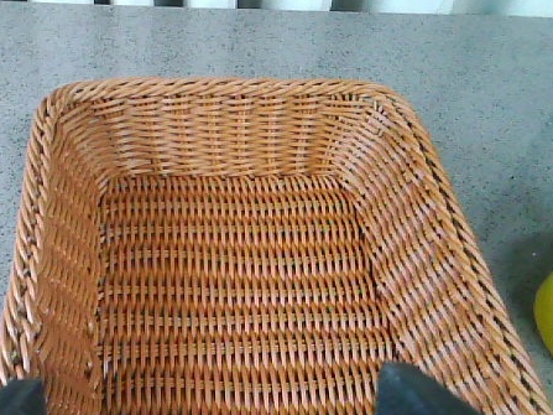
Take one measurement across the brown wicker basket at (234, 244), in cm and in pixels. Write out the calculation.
True size ≈ 24.4 cm
Edge pixels: (2, 327), (513, 330)
Apparent size = √((513 − 2)² + (330 − 327)²) = 511 px
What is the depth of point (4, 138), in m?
0.449
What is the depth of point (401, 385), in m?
0.099
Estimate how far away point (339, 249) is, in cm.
39.1
